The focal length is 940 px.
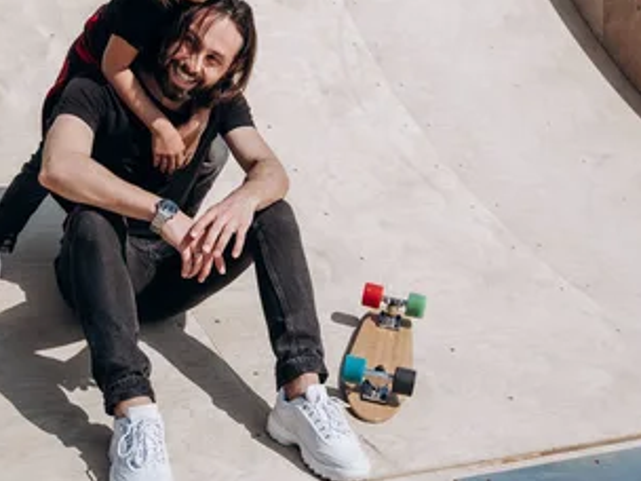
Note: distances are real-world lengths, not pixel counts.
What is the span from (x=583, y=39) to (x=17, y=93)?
3.62 m

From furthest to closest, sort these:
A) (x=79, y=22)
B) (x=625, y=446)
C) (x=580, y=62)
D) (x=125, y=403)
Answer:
(x=580, y=62) → (x=79, y=22) → (x=625, y=446) → (x=125, y=403)

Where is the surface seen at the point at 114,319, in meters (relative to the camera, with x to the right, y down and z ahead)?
(-0.53, 0.20, 2.40)

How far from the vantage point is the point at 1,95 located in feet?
13.1

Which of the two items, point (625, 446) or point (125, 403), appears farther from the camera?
point (625, 446)

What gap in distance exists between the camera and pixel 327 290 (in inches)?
143

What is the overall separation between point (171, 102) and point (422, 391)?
1251 mm

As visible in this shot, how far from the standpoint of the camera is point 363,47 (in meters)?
5.16

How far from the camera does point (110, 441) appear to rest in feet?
8.22

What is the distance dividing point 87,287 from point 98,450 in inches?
17.7

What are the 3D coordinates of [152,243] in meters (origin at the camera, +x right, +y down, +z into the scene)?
(-0.52, 0.01, 2.86)

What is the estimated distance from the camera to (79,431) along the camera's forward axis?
2590mm

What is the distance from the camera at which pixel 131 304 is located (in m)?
2.47

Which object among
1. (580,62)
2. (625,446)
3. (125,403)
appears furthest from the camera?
(580,62)

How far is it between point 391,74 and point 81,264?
2989mm

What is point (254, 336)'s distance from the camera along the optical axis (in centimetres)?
327

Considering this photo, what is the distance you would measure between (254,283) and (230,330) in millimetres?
376

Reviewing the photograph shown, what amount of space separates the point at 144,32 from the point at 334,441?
1268 millimetres

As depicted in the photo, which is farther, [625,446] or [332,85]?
[332,85]

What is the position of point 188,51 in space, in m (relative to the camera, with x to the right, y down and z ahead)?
(-0.38, -0.54, 2.63)

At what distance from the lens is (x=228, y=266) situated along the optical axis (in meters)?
2.86

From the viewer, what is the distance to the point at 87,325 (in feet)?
7.97

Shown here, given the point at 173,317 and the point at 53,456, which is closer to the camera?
the point at 53,456
